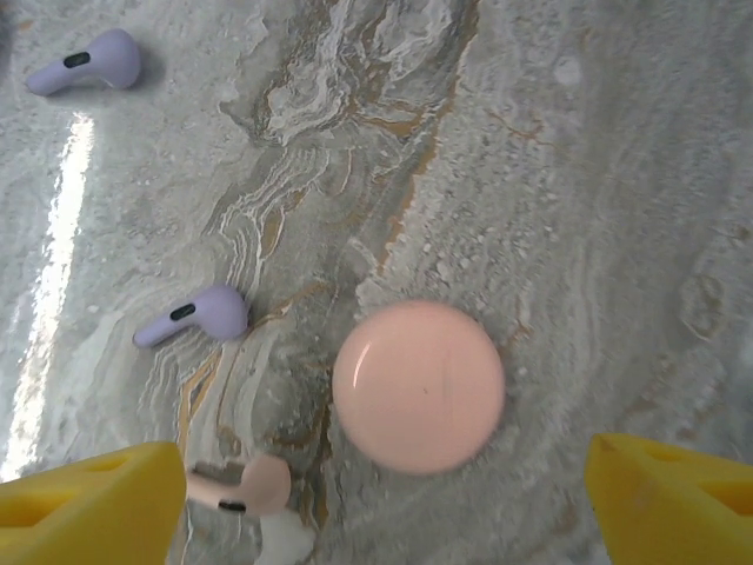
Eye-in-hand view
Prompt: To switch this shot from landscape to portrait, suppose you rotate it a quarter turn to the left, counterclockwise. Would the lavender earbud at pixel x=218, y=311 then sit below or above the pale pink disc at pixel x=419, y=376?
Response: below

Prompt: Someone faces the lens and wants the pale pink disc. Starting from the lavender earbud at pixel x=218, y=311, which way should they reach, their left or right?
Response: left

